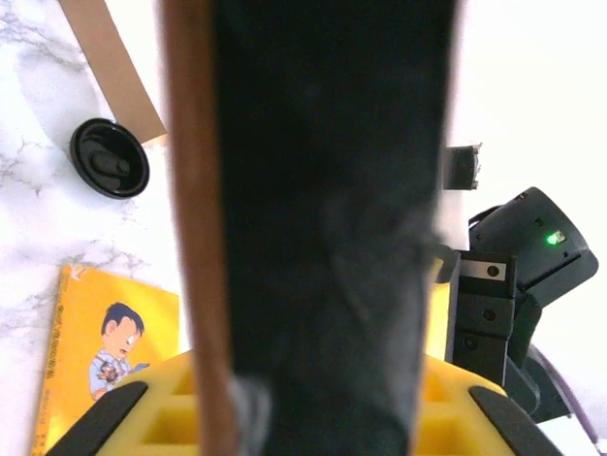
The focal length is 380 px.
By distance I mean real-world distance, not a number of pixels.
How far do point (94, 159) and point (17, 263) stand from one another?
0.443ft

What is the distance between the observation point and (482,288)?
0.200 metres

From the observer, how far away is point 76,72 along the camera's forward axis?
41.5cm

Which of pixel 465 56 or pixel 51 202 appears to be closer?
pixel 51 202

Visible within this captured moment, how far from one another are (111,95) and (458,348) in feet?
1.479

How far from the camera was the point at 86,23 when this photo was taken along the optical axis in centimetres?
41.7

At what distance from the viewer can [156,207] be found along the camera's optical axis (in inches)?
19.11

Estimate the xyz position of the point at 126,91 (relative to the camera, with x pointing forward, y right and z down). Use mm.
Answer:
(436, -205, -158)

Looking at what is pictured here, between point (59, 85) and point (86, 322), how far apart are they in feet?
0.809

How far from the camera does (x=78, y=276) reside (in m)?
0.343

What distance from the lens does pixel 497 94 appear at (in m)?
0.569

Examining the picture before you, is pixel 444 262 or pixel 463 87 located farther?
pixel 463 87

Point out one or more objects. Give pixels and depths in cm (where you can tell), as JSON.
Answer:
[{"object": "black round cap", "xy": [110, 158], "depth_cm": 41.6}, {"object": "dark book", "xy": [325, 189]}]

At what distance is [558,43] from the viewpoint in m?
0.542

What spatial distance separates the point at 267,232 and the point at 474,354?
0.177 metres

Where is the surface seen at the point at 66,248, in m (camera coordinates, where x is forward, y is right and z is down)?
(0.351, -0.221, 0.019)

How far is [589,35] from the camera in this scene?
0.537 meters

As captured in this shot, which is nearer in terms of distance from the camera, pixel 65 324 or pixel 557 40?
pixel 65 324
